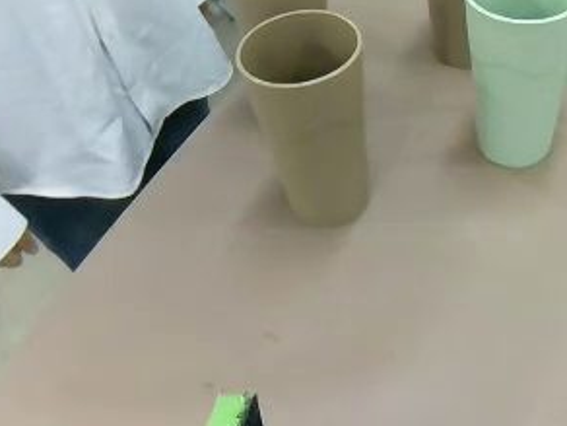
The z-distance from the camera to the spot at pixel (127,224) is 62.2 cm.
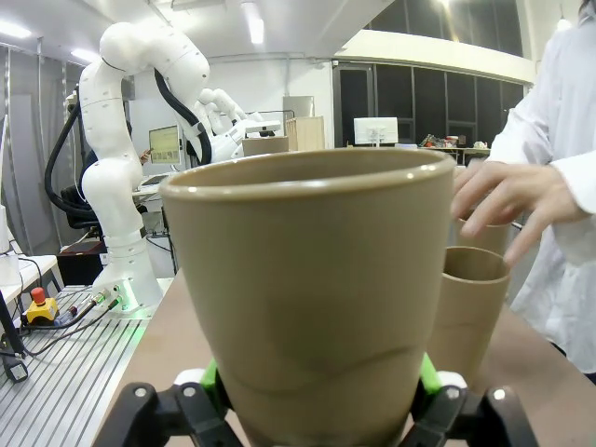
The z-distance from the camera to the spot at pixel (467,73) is 541.5 cm.
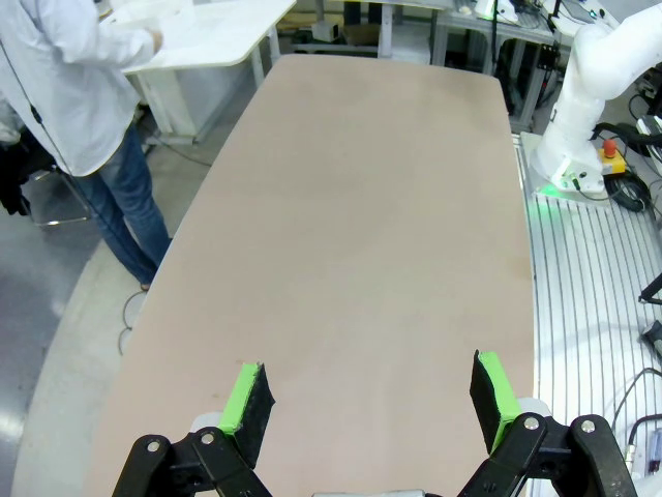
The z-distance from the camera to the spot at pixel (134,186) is 108.4 cm.
